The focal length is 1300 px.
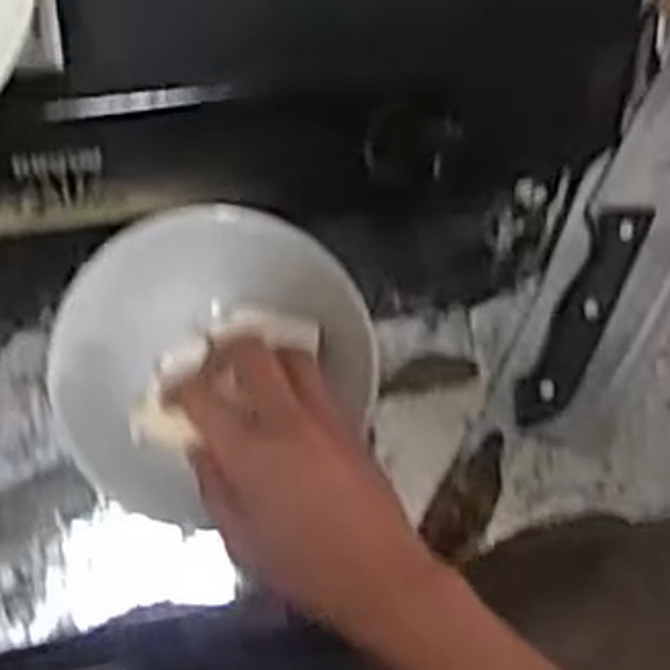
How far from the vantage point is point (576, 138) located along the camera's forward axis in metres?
0.695

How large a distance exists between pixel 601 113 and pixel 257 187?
7.39 inches

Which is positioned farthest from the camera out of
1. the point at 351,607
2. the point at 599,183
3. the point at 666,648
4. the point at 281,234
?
the point at 666,648

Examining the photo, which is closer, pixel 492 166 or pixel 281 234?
pixel 281 234

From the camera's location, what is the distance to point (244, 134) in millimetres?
710

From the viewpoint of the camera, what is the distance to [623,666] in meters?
1.705

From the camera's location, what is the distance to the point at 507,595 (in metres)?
1.701

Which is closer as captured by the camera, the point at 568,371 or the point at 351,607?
the point at 351,607

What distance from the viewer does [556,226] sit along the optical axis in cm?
70.8

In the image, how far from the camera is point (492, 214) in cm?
71.3

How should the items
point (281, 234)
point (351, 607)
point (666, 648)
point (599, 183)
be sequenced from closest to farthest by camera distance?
point (351, 607) < point (281, 234) < point (599, 183) < point (666, 648)

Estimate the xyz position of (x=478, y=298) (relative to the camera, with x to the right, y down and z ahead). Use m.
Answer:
(0.078, -0.020, 0.709)

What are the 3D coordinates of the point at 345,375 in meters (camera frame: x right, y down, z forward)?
(0.005, 0.021, 0.654)

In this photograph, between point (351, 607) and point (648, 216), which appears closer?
point (351, 607)

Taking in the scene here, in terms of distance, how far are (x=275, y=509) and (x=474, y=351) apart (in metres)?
0.191

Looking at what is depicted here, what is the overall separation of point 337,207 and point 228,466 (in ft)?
0.645

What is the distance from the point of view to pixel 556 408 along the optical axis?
0.692 meters

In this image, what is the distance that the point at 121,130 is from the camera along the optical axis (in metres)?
0.716

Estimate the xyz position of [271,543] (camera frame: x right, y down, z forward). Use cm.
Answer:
(-2.8, 9.1, 56.0)

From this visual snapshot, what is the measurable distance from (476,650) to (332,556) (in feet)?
0.237

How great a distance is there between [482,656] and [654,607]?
3.901 ft

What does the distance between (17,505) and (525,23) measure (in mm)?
360

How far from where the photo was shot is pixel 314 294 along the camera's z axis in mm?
649
